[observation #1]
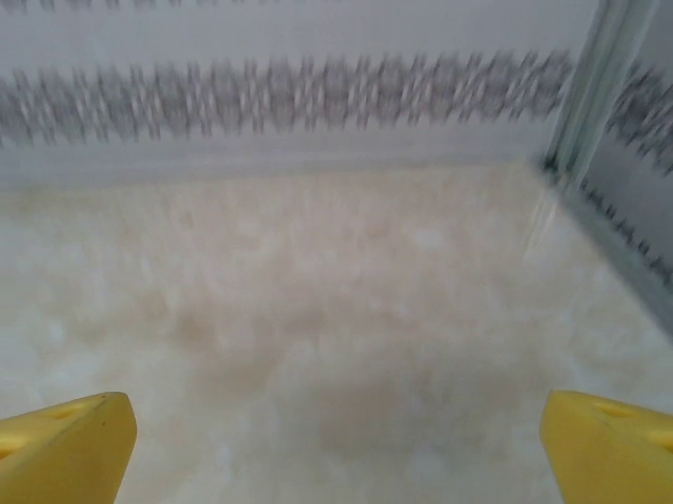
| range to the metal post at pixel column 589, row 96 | 46 cm. |
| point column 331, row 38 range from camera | 42 cm. |
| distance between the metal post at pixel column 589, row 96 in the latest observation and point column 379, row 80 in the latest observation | 24 cm. |
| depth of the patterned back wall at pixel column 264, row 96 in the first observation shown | 46 cm. |
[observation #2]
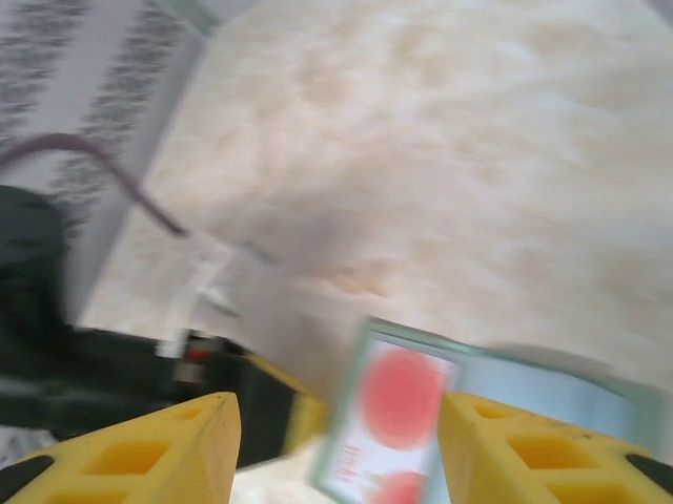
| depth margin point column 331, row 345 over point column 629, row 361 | 11 cm. |
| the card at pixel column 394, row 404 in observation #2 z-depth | 23 cm. |
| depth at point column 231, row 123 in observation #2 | 54 cm. |
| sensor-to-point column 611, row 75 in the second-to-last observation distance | 43 cm. |
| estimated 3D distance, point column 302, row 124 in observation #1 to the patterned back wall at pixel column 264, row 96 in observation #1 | 5 cm. |
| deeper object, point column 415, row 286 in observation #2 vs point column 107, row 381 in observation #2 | Point column 415, row 286 in observation #2. |
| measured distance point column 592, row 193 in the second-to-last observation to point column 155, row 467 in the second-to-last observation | 51 cm. |
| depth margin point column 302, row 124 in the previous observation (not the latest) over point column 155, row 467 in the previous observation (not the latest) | 25 cm. |
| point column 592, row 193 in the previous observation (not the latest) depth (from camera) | 48 cm. |
